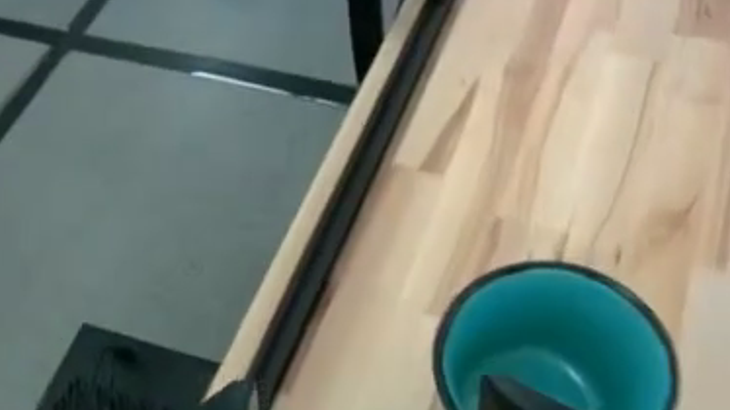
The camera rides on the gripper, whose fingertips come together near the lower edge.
<question>How far ahead along the tool axis is the teal mug from the TCP? Use cm. A rough figure will do.</question>
<answer>24 cm</answer>
<question>is the gripper right of the teal mug</question>
<answer>No</answer>
